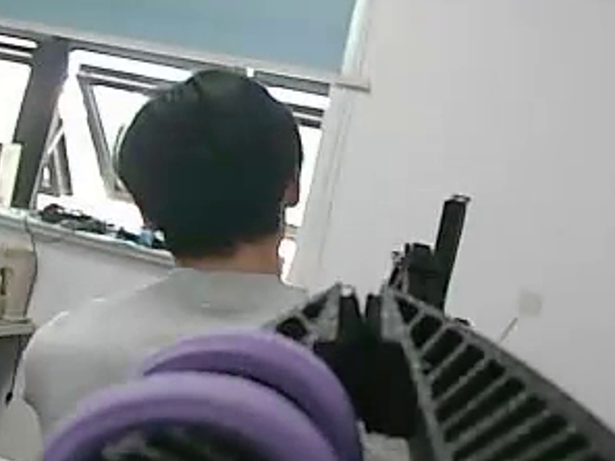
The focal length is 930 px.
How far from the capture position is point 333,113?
7.651 feet

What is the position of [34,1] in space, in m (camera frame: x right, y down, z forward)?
(-0.755, -0.646, 2.734)

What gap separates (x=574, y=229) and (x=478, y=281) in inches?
9.96

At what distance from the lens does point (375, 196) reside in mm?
2281

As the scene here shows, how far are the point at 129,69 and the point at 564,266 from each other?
1344 millimetres

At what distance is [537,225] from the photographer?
2.11 metres

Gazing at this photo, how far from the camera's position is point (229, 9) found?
2.50m

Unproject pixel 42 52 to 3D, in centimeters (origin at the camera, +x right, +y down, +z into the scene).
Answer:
(-74.5, -51.1, 279.5)

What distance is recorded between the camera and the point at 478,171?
7.137ft

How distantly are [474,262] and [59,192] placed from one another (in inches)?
48.80

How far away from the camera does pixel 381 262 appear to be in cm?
225.3

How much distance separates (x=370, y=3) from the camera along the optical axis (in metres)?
2.32

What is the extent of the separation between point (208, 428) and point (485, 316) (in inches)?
82.32

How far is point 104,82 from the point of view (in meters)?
2.72

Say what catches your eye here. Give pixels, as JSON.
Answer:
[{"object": "purple strap", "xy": [225, 412]}]
